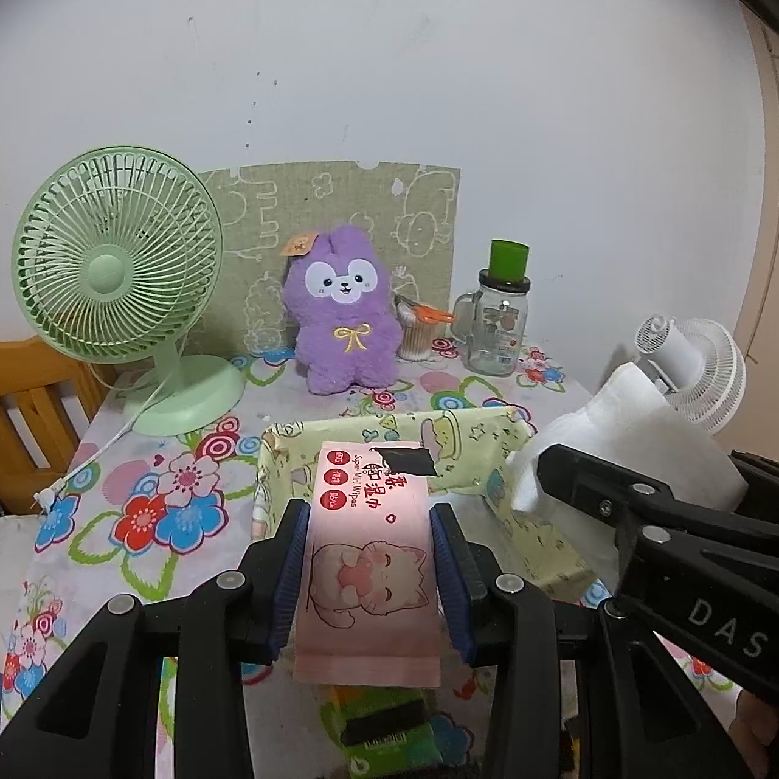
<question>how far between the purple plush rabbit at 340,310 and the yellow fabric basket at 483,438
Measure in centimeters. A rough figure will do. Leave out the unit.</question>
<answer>24</answer>
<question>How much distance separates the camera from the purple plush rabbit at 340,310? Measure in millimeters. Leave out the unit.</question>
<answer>435</answer>
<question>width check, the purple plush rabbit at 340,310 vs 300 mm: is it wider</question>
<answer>Nope</answer>
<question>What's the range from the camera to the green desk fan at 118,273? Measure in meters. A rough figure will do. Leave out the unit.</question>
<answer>0.25</answer>
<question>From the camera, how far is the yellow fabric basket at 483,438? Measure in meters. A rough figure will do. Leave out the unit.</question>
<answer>0.29</answer>
